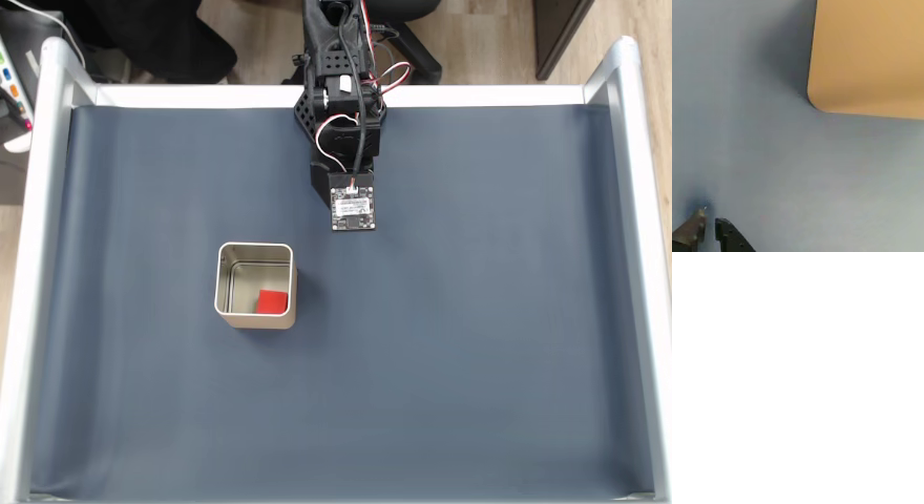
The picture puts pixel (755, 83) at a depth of 16.4 centimetres.
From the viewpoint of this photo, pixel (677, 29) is 15.0 centimetres away.
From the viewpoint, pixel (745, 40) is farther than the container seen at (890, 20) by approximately 4.9 centimetres.
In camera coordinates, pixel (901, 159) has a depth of 19.0 centimetres.
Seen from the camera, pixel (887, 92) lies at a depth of 11.8 centimetres.
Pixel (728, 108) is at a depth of 15.7 centimetres.
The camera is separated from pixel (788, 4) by 17.3 centimetres.
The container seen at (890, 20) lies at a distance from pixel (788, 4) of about 7.5 centimetres.
